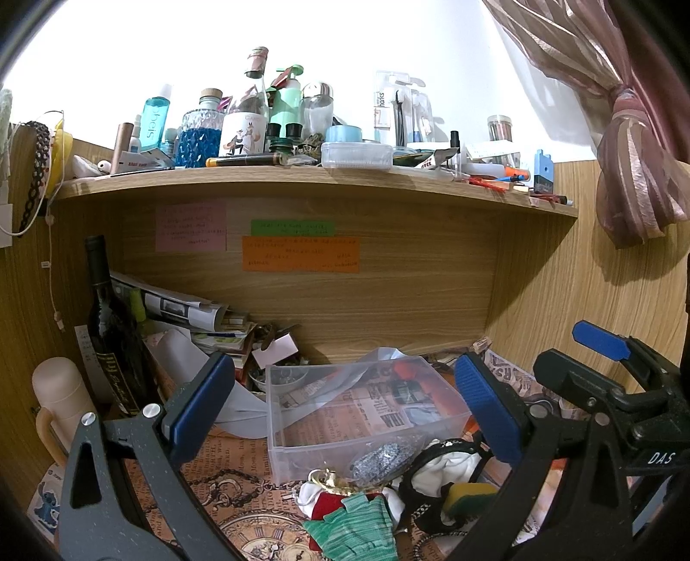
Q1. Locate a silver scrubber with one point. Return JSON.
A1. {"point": [380, 464]}

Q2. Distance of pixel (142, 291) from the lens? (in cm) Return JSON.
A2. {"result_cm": 29.1}

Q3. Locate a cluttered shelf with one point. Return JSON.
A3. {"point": [302, 181]}

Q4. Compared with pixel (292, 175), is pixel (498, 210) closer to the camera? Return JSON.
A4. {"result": false}

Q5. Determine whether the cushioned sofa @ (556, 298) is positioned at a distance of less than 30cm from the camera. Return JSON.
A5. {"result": null}

